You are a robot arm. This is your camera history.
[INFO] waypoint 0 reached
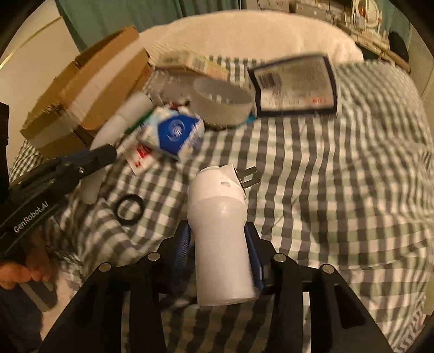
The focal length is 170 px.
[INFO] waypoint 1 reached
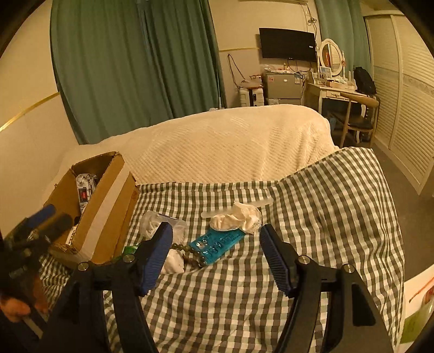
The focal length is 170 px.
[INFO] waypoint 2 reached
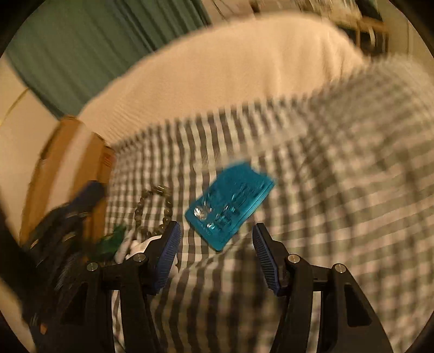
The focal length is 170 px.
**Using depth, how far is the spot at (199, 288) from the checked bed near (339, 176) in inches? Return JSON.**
{"result_in": 6.1}

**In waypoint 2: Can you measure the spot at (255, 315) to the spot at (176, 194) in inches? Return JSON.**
{"result_in": 6.6}

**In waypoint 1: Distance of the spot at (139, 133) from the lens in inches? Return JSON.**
{"result_in": 25.7}

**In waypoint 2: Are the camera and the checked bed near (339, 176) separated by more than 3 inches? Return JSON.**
{"result": true}

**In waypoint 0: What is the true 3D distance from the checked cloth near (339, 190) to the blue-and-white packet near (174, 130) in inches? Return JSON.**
{"result_in": 7.0}

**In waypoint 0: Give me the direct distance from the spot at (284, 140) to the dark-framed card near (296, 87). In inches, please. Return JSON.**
{"result_in": 3.2}

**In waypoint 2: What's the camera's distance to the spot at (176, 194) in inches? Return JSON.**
{"result_in": 8.5}

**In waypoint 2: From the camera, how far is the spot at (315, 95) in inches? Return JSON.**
{"result_in": 6.9}

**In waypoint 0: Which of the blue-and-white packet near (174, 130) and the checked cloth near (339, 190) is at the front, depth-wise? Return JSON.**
{"result": "checked cloth"}

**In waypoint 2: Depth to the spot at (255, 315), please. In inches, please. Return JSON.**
{"result_in": 3.8}

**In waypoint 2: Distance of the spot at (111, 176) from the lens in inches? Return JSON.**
{"result_in": 11.1}

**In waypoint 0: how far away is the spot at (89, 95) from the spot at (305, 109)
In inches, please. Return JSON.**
{"result_in": 11.0}

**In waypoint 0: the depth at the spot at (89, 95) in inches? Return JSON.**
{"result_in": 6.0}

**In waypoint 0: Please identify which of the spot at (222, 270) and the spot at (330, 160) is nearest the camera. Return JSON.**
{"result": "spot at (222, 270)"}

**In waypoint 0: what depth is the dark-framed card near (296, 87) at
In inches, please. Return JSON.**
{"result_in": 6.7}

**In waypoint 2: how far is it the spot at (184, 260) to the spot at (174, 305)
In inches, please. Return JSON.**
{"result_in": 2.2}

